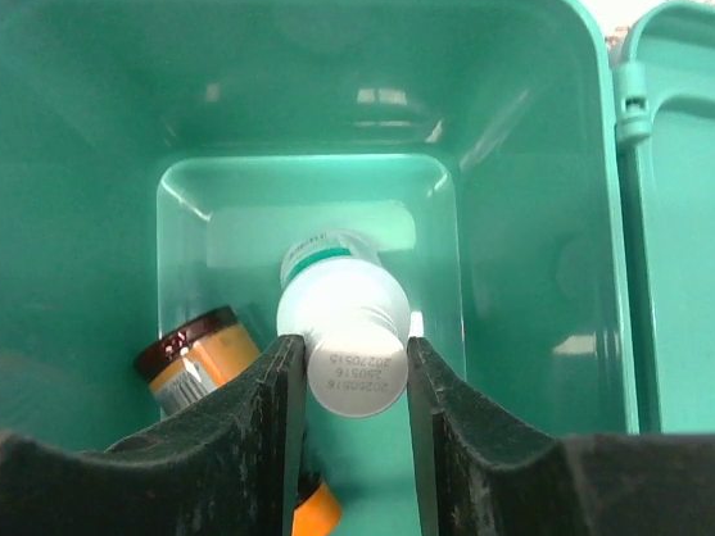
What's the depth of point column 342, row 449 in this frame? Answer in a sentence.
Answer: The distance from the camera to point column 342, row 449 is 23.0 centimeters.
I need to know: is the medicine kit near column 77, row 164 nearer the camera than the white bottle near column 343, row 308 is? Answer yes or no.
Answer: No
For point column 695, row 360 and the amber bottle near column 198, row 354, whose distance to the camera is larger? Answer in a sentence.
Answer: Of point column 695, row 360 and the amber bottle near column 198, row 354, the one sitting further away is the amber bottle near column 198, row 354.
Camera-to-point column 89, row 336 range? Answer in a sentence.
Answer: Point column 89, row 336 is at a depth of 16.8 centimeters.
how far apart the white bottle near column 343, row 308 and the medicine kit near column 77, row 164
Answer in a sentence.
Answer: The vector from the white bottle near column 343, row 308 to the medicine kit near column 77, row 164 has a length of 10.0 centimeters.
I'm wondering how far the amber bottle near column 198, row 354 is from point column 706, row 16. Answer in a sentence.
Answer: Going straight from point column 706, row 16 to the amber bottle near column 198, row 354 covers 20.0 centimeters.
